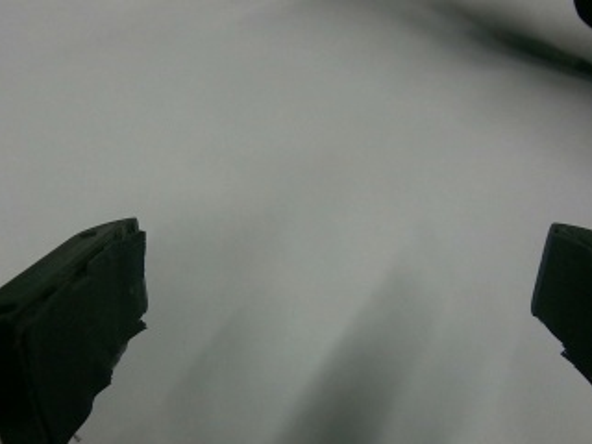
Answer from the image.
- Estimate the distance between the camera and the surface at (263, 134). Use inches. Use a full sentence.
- The camera sees the surface at (263, 134) at a depth of 7.3 inches.
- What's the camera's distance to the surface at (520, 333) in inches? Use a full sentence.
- The distance between the lens and the surface at (520, 333) is 5.9 inches.
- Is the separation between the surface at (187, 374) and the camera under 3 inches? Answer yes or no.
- no
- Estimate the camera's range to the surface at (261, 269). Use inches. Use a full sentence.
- The range from the camera to the surface at (261, 269) is 5.7 inches.
